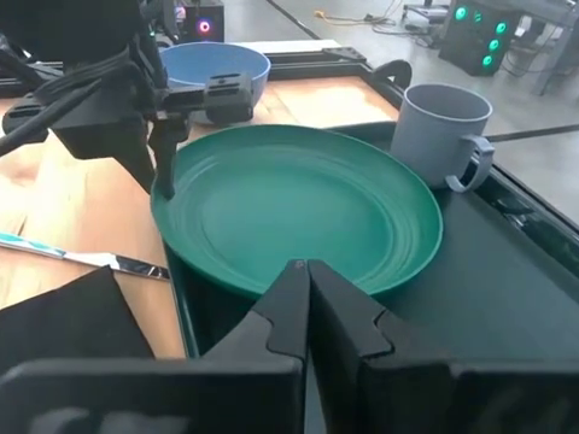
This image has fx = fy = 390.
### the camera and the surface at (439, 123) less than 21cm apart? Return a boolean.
False

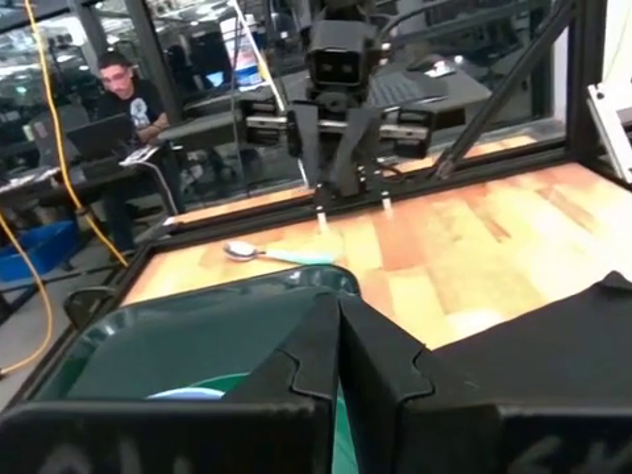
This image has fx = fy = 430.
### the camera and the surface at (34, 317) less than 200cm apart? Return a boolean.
False

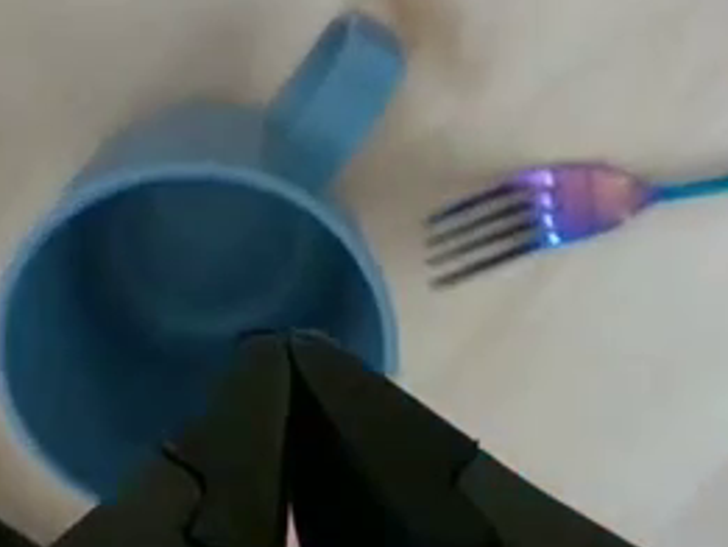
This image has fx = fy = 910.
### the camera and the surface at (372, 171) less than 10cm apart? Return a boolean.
False

